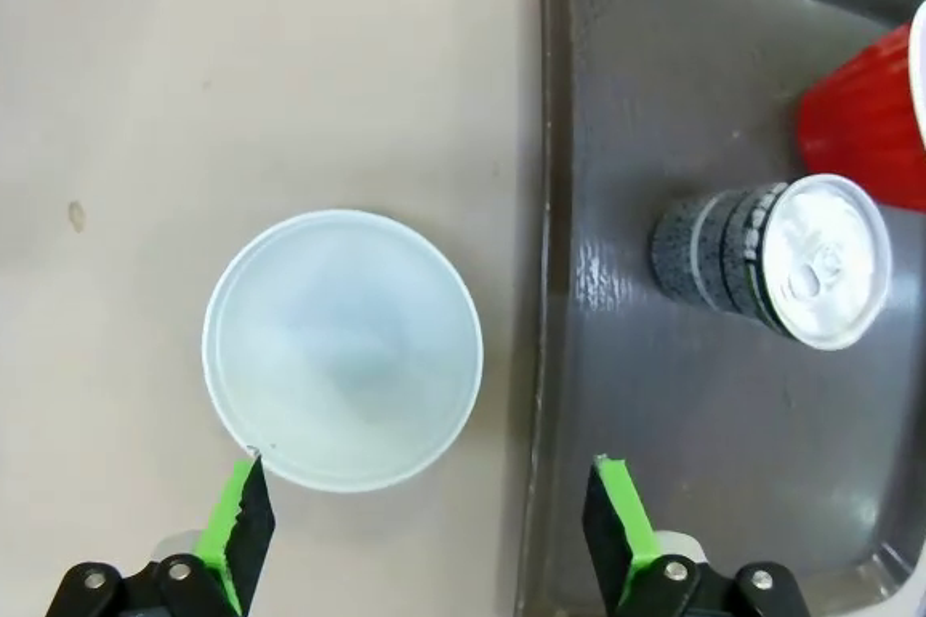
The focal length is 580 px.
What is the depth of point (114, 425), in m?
0.281
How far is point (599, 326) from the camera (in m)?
0.266
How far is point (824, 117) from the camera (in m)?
0.219
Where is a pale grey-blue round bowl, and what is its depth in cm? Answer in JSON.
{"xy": [342, 351], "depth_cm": 27.0}
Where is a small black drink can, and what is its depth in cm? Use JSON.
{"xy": [766, 257], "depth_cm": 14.7}
